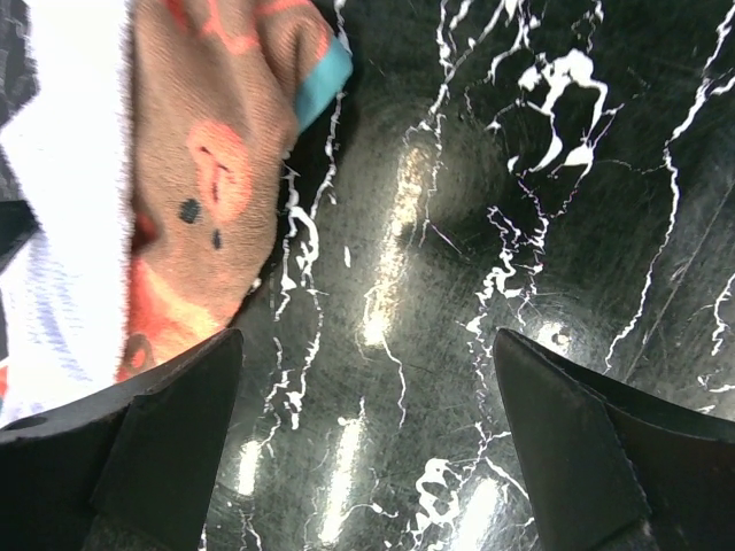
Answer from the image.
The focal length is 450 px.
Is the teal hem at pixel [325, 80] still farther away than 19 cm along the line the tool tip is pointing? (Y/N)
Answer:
N
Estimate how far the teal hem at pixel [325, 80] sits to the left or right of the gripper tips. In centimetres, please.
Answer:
Left by 1.7 cm
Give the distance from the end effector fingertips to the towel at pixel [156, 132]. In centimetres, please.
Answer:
12.7 cm
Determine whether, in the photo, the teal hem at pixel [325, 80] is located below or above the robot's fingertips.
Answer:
Above
